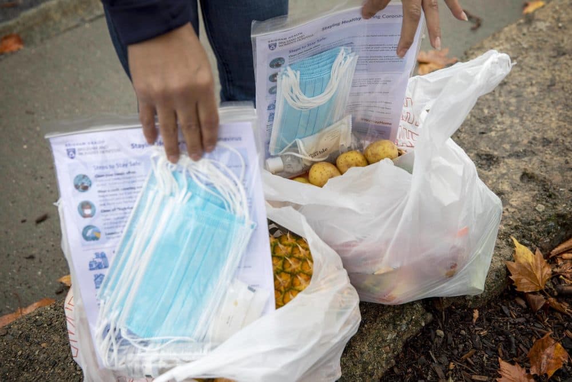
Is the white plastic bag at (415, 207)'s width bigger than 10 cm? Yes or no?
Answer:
Yes
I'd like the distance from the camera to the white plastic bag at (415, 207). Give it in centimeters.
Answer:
Approximately 81.0 cm
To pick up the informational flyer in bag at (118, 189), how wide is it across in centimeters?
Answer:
Approximately 22.1 cm
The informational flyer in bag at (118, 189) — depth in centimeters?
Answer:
Approximately 72.4 cm
